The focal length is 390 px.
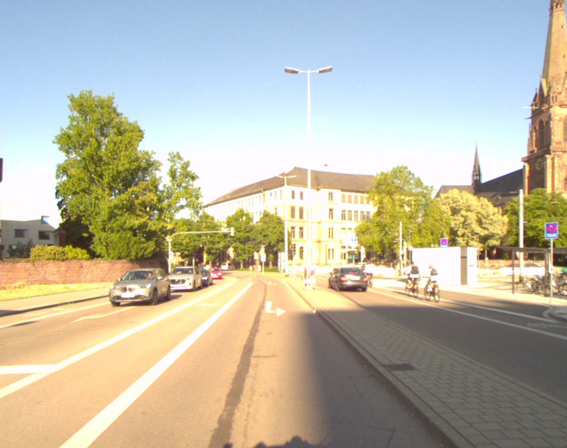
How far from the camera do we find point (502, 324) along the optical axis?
10.8 m

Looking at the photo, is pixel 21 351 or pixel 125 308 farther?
pixel 125 308

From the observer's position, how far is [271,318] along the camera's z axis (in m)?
12.1

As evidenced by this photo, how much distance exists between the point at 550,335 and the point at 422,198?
66.8 m

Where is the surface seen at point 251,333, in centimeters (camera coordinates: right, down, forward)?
(-83, 273, 950)

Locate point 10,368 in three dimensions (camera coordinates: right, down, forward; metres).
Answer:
(-4.89, 2.58, 6.62)

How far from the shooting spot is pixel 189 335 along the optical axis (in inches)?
369

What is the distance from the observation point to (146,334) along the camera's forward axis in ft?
31.9

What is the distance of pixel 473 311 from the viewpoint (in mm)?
13892

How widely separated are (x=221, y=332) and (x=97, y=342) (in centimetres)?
293

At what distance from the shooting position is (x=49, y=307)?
1639 cm

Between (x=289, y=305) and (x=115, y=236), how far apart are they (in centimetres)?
3197

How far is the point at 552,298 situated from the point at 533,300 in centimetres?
277

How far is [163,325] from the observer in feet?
36.3

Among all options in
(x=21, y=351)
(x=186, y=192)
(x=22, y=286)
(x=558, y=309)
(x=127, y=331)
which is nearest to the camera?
(x=21, y=351)

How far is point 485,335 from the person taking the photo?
8811 mm

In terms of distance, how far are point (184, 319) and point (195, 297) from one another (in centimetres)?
853

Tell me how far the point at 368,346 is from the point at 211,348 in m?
3.17

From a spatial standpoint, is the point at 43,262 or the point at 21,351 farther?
the point at 43,262

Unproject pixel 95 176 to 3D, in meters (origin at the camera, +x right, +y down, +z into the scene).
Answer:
(-22.32, -5.45, 46.45)

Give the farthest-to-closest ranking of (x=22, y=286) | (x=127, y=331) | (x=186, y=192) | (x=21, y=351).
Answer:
1. (x=186, y=192)
2. (x=22, y=286)
3. (x=127, y=331)
4. (x=21, y=351)

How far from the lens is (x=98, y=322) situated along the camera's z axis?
1201cm

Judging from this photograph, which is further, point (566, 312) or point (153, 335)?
point (566, 312)
